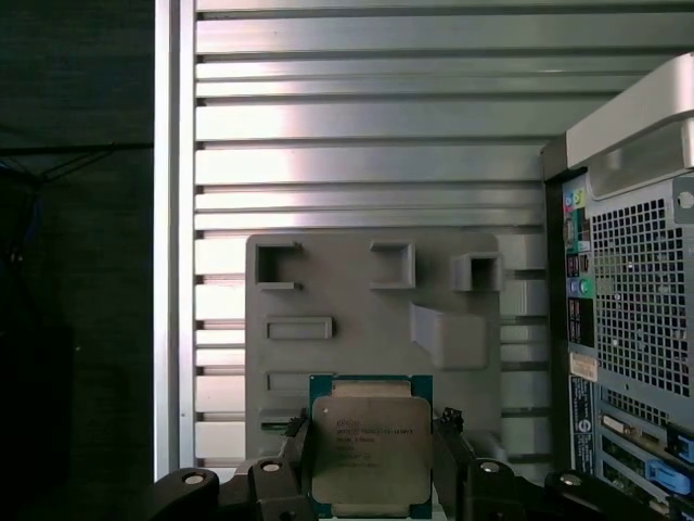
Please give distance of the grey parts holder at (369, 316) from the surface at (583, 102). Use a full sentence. The vector from the grey parts holder at (369, 316) to the surface at (583, 102) has a length of 26.8 centimeters.
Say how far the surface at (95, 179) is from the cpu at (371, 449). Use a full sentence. The distance from the surface at (95, 179) to the cpu at (371, 449) is 135.8 centimeters.
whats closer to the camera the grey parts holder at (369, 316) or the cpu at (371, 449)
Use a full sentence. Depth-wise, of the grey parts holder at (369, 316) and the cpu at (371, 449), the nearer is the cpu.
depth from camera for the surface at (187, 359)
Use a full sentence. The surface at (187, 359) has a depth from the camera of 37.5 centimeters.
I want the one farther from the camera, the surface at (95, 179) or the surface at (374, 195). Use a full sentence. Ranking the surface at (95, 179) and the surface at (374, 195) by depth, the farther comes out as the surface at (95, 179).
